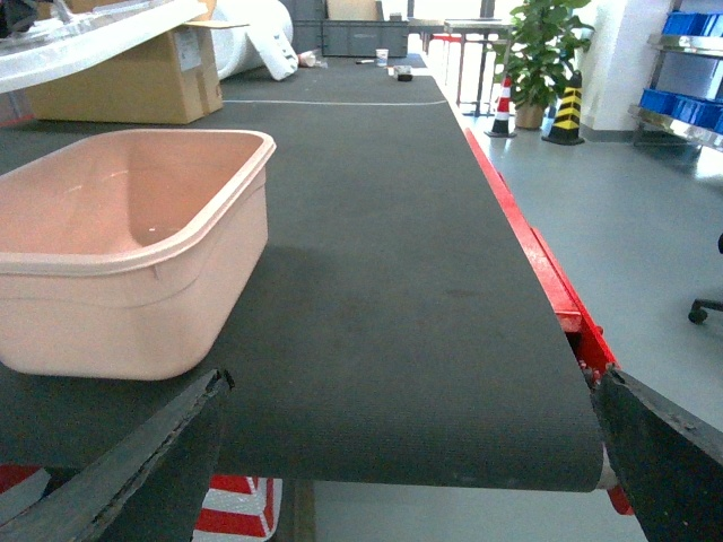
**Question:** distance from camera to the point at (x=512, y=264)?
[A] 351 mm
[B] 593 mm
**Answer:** B

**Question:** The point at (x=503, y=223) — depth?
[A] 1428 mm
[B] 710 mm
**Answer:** B

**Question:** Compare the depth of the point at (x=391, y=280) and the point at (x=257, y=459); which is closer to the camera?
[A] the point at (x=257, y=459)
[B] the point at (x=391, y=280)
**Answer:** A

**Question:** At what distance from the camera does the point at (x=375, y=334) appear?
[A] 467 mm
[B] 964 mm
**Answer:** A

